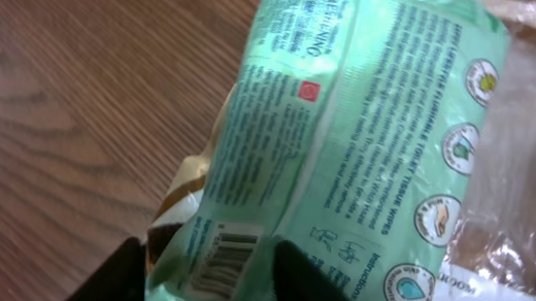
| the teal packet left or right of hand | Right |
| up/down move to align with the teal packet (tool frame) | Up 37 millimetres |
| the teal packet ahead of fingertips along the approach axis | 20 millimetres |
